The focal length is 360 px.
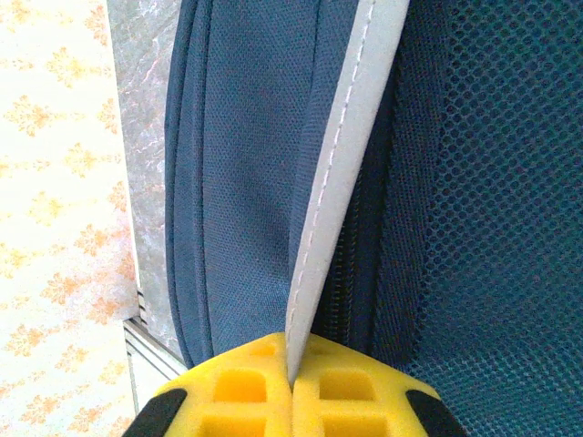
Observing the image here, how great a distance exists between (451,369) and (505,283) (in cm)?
3.0

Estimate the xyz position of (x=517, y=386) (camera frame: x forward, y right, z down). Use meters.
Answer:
(0.101, 0.064, 0.049)

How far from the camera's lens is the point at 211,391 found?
6.4 cm

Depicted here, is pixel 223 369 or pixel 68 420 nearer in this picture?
pixel 223 369

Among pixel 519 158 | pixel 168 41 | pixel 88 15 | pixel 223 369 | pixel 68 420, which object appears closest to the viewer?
pixel 223 369

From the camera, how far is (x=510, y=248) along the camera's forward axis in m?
0.10

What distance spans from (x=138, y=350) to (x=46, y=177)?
14.07 inches

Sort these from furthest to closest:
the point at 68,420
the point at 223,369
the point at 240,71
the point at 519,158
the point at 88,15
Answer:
the point at 68,420 > the point at 88,15 > the point at 240,71 > the point at 519,158 > the point at 223,369

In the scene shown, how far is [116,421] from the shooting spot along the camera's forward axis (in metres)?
0.74

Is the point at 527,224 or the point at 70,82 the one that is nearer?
the point at 527,224

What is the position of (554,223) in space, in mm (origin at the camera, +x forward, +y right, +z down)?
(92, 68, 2)

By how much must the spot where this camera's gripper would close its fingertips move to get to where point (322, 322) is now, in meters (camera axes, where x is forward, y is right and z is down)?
(0.009, 0.008, -0.004)

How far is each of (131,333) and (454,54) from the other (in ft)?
2.46

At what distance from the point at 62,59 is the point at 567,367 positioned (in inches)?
26.81

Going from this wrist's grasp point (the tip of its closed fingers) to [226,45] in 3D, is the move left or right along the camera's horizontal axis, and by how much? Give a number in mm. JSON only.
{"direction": "left", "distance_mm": 28}

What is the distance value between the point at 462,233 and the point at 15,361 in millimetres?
732

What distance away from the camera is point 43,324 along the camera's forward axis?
595mm

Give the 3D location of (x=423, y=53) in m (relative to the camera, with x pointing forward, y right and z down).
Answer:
(0.091, 0.033, -0.042)

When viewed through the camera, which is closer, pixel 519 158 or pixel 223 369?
pixel 223 369

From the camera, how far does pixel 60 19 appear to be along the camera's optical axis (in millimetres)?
530

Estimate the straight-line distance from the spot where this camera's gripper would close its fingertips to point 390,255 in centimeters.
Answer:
3.7

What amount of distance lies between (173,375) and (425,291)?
23.88 inches

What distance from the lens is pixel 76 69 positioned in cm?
55.8

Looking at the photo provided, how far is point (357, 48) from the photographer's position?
61mm

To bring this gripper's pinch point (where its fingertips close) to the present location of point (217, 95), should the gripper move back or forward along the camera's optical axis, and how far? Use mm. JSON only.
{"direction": "forward", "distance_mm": 50}

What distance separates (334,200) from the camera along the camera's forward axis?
0.07 m

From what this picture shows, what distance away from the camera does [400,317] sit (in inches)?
4.17
